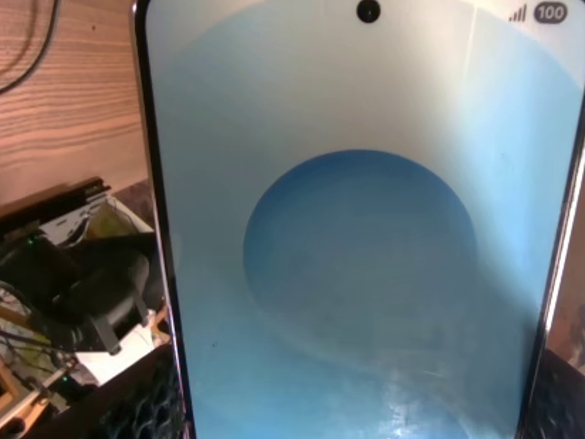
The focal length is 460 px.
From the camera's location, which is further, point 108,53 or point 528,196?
point 108,53

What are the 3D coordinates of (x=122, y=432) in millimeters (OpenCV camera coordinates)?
(-25, 32, 75)

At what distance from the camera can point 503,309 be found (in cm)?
8.1

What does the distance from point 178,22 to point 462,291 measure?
0.07 metres

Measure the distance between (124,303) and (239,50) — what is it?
48.8 centimetres

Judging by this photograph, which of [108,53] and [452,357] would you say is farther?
[108,53]

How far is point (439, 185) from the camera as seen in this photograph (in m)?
0.07

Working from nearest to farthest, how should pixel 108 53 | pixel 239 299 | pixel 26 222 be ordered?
pixel 239 299 < pixel 108 53 < pixel 26 222

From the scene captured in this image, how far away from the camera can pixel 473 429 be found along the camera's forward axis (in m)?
0.09

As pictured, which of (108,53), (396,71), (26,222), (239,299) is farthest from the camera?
(26,222)

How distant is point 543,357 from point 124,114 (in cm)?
55.1

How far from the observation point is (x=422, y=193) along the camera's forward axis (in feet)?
0.25

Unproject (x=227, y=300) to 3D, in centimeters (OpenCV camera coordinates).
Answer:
(-1.2, 1.5, 9.0)

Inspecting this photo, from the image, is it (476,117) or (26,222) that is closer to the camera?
(476,117)

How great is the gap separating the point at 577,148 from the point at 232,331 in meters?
0.07

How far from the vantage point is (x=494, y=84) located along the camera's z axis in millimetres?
67

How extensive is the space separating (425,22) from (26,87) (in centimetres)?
39.7

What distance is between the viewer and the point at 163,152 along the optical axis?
0.264 ft

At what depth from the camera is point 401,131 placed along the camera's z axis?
72 mm

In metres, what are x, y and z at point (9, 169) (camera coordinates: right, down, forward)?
(-0.256, -0.046, 0.457)

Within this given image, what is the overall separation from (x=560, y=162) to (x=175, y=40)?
0.06 meters

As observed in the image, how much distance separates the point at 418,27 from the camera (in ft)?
0.22

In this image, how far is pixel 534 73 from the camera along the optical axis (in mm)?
65
